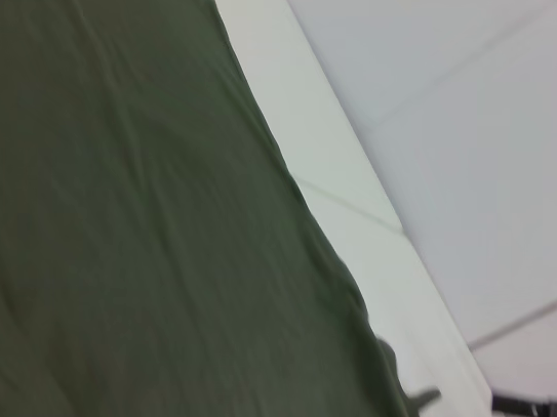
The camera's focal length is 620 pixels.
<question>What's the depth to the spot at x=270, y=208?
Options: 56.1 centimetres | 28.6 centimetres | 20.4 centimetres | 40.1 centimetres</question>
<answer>56.1 centimetres</answer>
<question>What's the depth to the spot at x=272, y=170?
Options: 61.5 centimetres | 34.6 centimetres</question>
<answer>61.5 centimetres</answer>
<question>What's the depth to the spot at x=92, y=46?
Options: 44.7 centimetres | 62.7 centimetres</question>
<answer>44.7 centimetres</answer>
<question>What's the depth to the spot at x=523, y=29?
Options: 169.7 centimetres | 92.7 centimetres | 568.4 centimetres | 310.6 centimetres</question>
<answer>92.7 centimetres</answer>
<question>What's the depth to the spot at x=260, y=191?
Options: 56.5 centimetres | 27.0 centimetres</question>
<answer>56.5 centimetres</answer>
